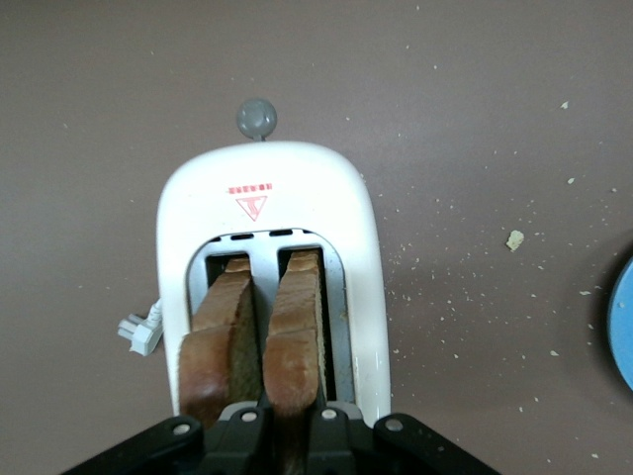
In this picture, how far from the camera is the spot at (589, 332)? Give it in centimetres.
36 centimetres.
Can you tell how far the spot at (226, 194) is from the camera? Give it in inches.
8 inches, roughly.
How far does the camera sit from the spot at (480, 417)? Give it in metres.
It's 0.37 metres away.
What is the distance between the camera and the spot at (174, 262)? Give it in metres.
The spot at (174, 262) sits about 0.21 metres away.
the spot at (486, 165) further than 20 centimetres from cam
Yes.
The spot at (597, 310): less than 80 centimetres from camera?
Yes.
